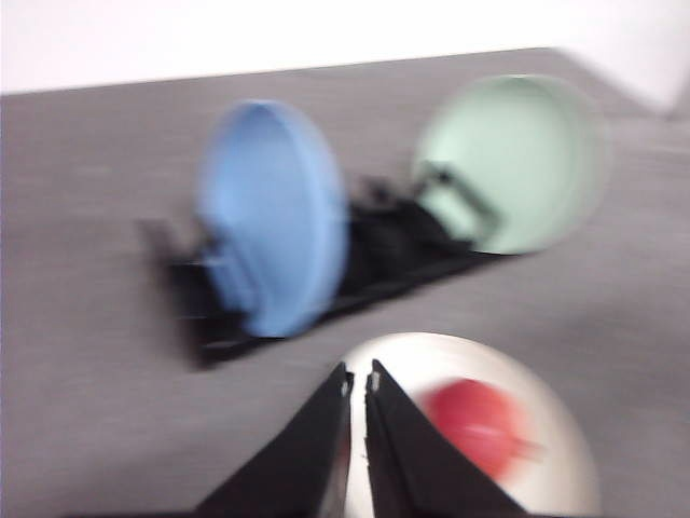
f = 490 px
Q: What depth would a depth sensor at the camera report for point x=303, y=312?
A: About 0.381 m
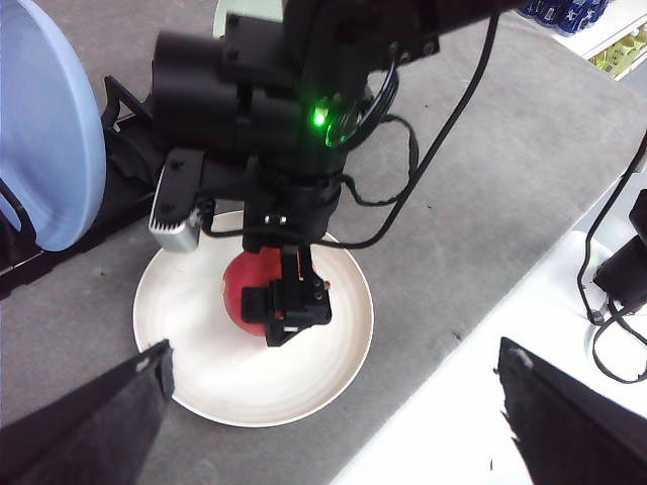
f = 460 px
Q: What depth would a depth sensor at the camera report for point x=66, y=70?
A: About 0.296 m
